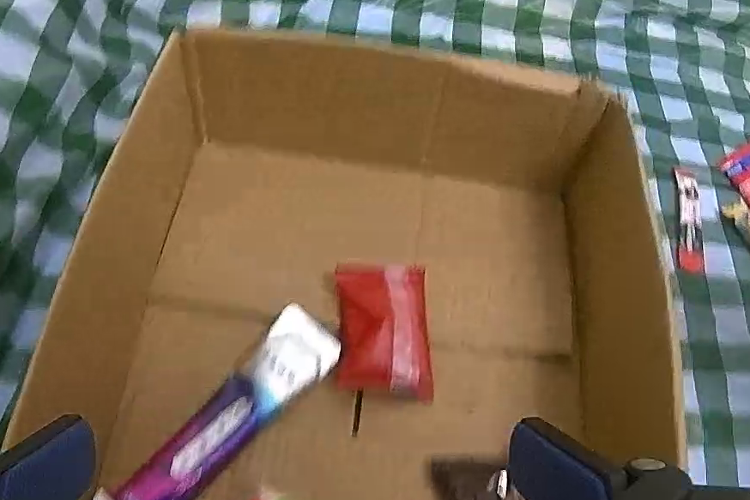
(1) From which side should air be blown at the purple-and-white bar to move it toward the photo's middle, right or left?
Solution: left
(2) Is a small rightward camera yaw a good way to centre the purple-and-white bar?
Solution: no
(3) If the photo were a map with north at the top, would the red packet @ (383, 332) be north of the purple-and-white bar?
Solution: yes
